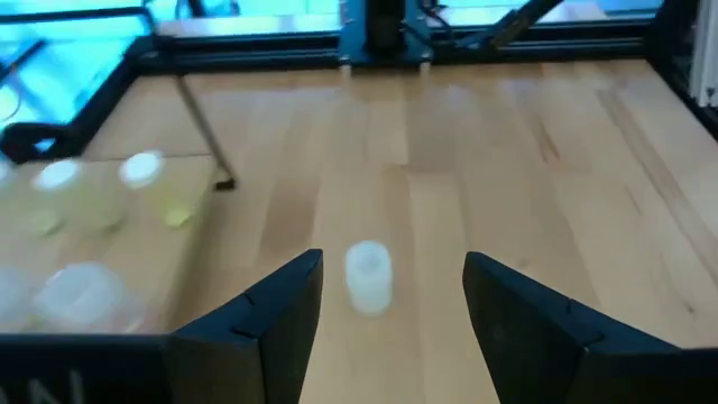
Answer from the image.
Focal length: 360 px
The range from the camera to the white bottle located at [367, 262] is 26 cm.
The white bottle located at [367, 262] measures 3 cm across.
